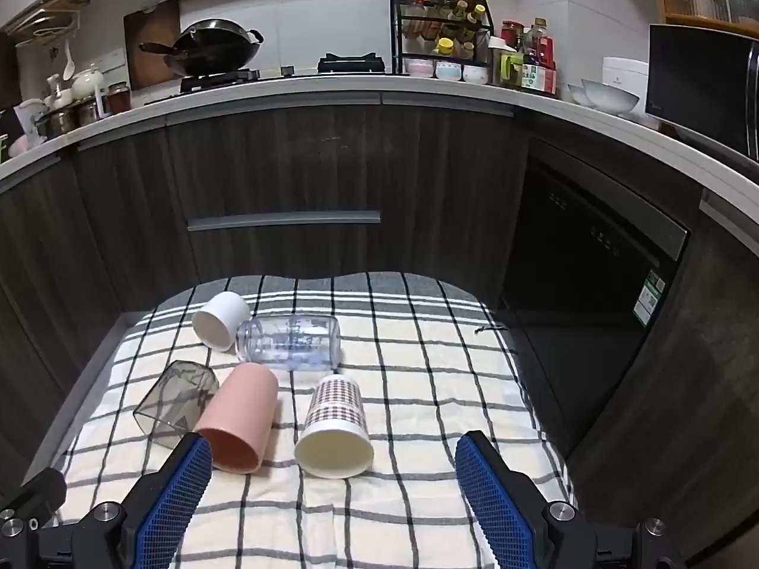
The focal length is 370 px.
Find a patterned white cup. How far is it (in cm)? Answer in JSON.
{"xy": [335, 436], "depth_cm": 31.8}
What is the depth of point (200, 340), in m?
0.51
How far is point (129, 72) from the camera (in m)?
1.10
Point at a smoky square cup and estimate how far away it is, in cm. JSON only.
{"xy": [176, 402], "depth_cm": 38.1}
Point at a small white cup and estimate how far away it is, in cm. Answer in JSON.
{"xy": [221, 320], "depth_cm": 46.5}
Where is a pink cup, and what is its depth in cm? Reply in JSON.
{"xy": [239, 426], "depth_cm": 32.6}
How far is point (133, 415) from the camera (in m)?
0.41
